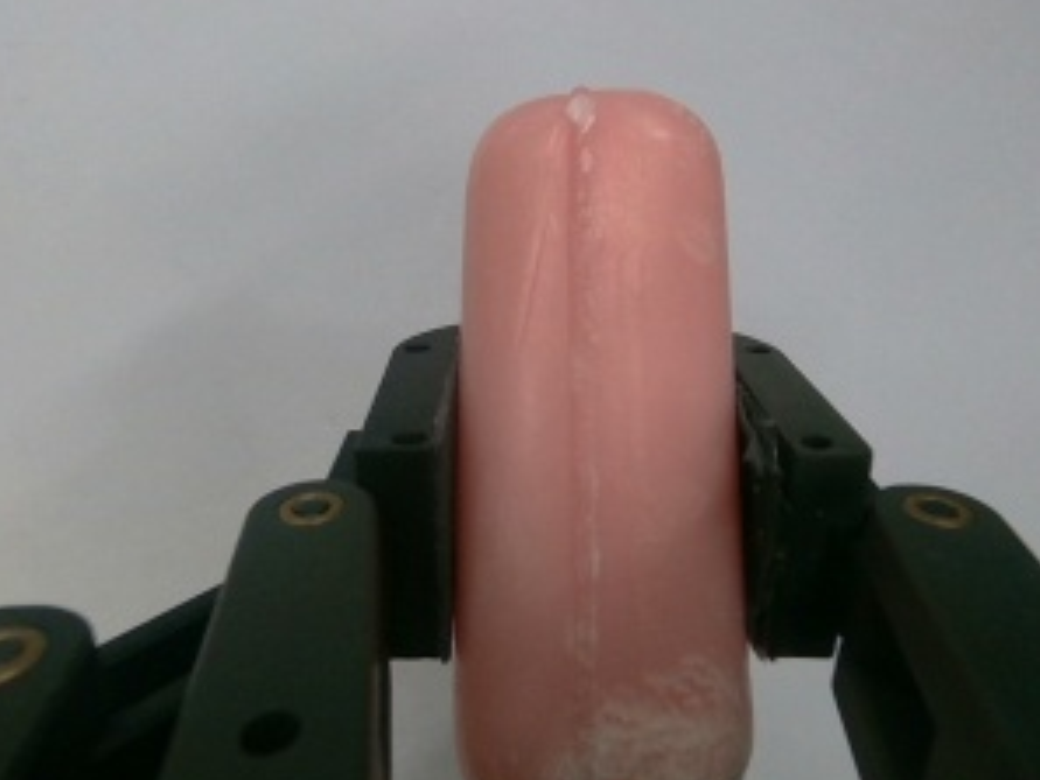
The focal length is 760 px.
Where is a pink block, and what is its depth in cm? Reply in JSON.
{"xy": [600, 652], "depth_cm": 7.5}
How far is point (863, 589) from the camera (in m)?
0.08
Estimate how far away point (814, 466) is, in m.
0.07
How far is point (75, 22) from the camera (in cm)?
20.1
